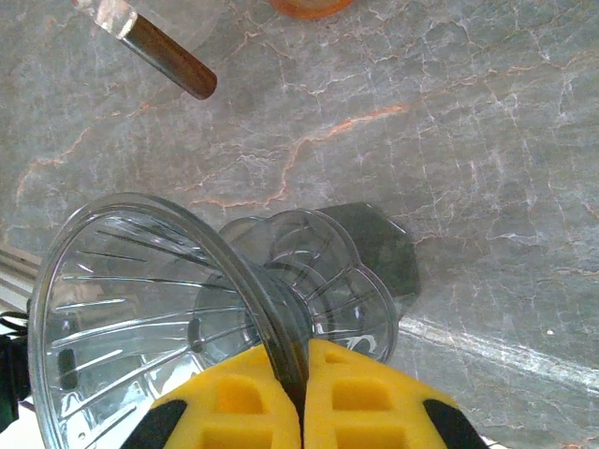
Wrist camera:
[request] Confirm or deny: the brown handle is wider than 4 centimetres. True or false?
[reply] false
